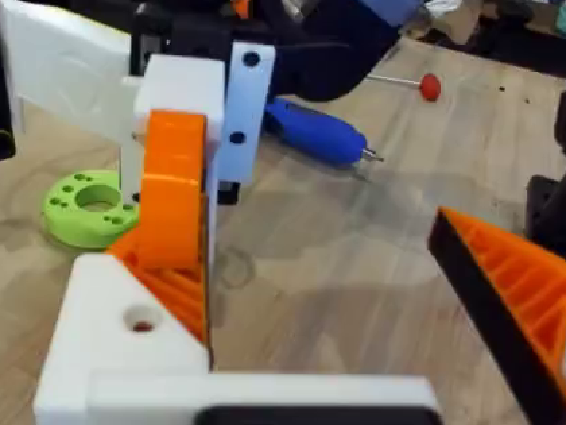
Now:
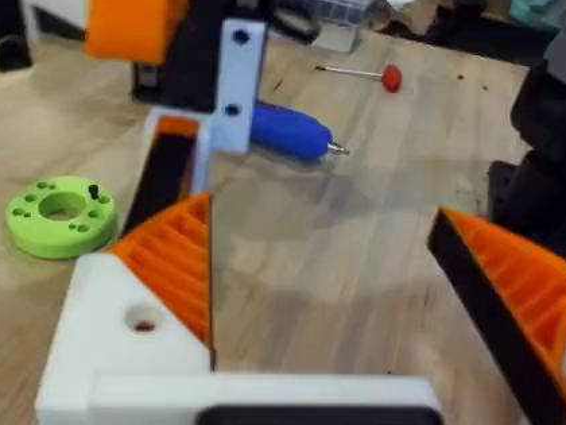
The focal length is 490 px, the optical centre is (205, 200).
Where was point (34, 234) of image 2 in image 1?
[69, 223]
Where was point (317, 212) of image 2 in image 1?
[348, 217]
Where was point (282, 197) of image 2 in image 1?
[314, 201]
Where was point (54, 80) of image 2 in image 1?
hidden
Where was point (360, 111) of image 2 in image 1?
[396, 118]
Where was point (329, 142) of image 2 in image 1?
[364, 148]
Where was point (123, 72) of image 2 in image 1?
hidden
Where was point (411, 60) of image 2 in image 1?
[451, 69]
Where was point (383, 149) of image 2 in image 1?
[418, 157]
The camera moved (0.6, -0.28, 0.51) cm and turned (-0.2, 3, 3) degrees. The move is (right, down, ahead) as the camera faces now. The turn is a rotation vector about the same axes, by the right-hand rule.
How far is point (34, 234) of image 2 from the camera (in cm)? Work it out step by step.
In image 1: (69, 223)
Lens distortion: small
Without the rotation = (69, 223) rotated by (0.2, -3, -3) degrees = (42, 230)
Disparity in x = 42 - 34 = 8 px, too small to triangulate
Depth: about 37.9 cm
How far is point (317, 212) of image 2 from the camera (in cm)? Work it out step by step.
In image 1: (348, 217)
Lens distortion: small
Without the rotation = (348, 217) rotated by (0.2, -3, -3) degrees = (321, 208)
Disparity in x = 321 - 317 = 4 px, too small to triangulate
Depth: about 46.5 cm
